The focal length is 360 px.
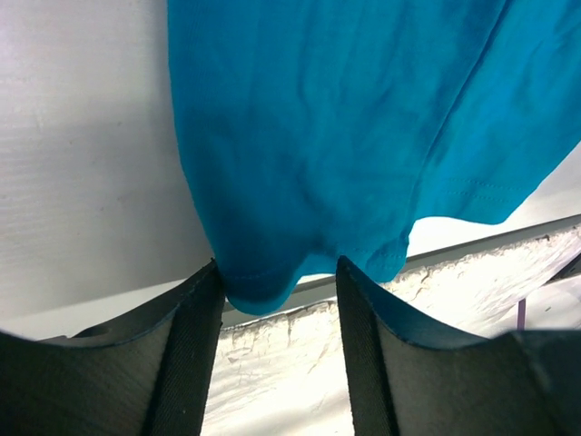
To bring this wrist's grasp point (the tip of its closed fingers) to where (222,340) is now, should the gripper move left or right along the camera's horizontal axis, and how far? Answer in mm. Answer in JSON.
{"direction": "left", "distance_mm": 29}

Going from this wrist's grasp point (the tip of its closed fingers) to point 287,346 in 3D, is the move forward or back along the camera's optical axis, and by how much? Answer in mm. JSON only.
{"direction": "forward", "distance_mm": 62}

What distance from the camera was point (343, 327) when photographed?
0.123m

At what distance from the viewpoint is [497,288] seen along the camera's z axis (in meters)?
0.312

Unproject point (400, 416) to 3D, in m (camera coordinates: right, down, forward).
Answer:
(0.019, 0.036, 0.065)

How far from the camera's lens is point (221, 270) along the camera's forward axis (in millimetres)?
134

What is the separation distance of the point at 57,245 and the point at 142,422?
6.8 centimetres

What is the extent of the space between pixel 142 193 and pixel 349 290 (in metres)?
0.071

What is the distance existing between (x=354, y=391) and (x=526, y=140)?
0.442 feet

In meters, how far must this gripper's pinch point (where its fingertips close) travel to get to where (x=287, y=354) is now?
0.094

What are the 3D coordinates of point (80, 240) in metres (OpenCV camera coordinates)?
(-0.069, 0.006, 0.112)

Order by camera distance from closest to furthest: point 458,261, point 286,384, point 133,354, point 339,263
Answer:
point 133,354, point 339,263, point 458,261, point 286,384

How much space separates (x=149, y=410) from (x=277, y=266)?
7.9 cm

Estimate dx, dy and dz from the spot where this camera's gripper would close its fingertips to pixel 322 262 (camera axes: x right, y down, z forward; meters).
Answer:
(0.020, -0.006, 0.007)

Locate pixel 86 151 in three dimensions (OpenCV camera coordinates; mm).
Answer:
(-56, -19, 94)

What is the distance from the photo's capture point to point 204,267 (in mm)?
129

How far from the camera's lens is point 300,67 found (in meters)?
0.097

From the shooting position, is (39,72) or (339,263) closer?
(39,72)

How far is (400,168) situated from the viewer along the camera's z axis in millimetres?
133

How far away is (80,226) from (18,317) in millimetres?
47

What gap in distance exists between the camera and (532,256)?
0.287m

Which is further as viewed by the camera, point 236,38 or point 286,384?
point 286,384

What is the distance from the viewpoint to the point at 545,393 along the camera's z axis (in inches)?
1.21

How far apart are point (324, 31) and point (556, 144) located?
5.44 inches

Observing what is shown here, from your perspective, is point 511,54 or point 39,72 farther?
point 511,54

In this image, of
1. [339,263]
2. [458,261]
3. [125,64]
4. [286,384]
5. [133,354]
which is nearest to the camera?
[133,354]

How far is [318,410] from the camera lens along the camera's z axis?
367 mm
